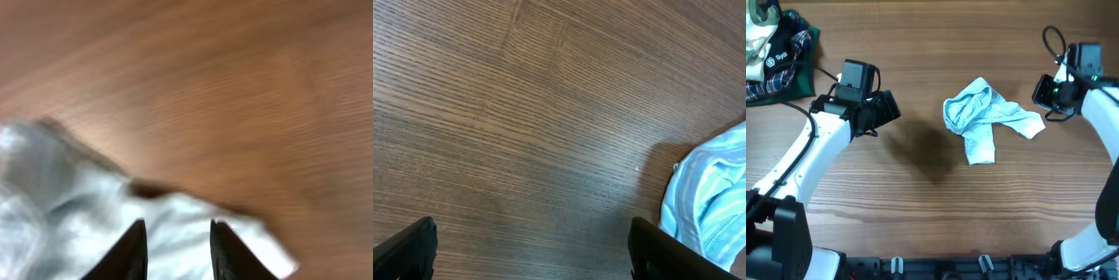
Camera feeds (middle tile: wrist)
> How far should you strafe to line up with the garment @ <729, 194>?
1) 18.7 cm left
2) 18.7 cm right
2
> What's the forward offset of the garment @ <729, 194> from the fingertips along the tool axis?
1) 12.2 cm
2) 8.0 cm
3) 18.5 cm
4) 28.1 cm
1
